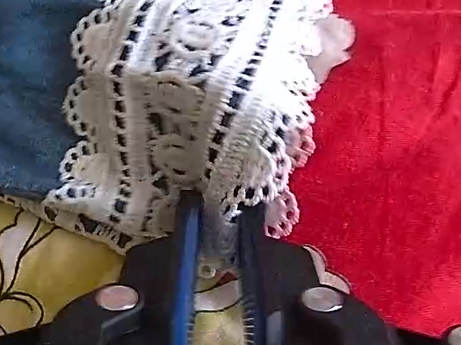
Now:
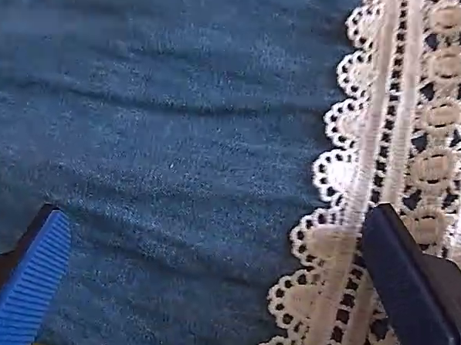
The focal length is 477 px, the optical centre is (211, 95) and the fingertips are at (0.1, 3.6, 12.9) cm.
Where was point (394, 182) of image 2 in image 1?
[148, 41]
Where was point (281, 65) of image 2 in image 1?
out of view
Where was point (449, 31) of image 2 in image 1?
out of view
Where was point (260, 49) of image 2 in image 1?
out of view
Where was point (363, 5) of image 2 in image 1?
out of view
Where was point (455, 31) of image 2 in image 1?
out of view
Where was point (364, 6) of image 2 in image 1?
out of view
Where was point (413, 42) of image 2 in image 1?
out of view
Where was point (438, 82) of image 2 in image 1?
out of view
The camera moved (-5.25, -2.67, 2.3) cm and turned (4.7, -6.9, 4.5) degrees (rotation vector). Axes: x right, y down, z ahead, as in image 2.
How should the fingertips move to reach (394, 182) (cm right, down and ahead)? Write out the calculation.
Same point in image 1: (148, 41)
Lens distortion: noticeable, but triangulation still works here
Corrected for the turn = (148, 41) rotated by (-4.7, 6.9, -4.5) degrees = (204, 83)
Shift in x = 204 - 394 = -190 px
Pixels from centre = 204 - 211 = -7 px
Depth = (focal length * move right - pixels from centre * move ahead) / shift = (477 * (-5.25) - (-7) * 2.3) / (-190) = (-2504.25 - (-16.1)) / (-190) = -2488.15 / (-190) = 13.1 cm
Right of the camera ~ 5.4 cm
Down from the camera ~ 2.6 cm
Offset = (right, down, depth) - fingertips = (5.4, 2.6, 13.1) - (0.1, 3.6, 12.9) = (5.3, -1.0, 0.2) cm
Between the fingers? no
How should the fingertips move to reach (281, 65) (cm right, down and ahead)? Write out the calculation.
Same point in image 1: out of view, so can't triangulate
Depth by eye ~ 15.7 cm
Right of the camera = (x - centre x) * depth / focal length = (281 - 211) * 15.7 / 477 = 2.3 cm
Down from the camera = (y - centre y) * depth / focal length = (65 - 95) * 15.7 / 477 = -1.0 cm
Offset = (right, down, depth) - fingertips = (2.3, -1.0, 15.7) - (0.1, 3.6, 12.9) = (2.2, -4.6, 2.8) cm
Between the fingers? no
